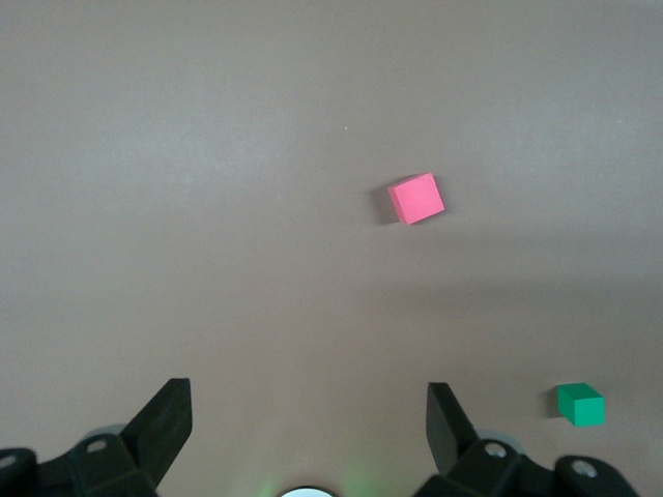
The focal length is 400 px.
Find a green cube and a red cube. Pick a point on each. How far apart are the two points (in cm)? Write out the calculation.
Green cube: pixel (580, 404), depth ≈ 65.5 cm
Red cube: pixel (418, 199), depth ≈ 58.7 cm
Offset in the image plane ≈ 43.3 cm
Depth offset = 65.5 - 58.7 = 6.8 cm
Total distance = √(offset in the image plane² + depth offset²) = √(43.3² + 6.8²) = 43.8 cm
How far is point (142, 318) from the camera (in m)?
0.67
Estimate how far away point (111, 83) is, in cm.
61.2
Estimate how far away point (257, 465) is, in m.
0.72
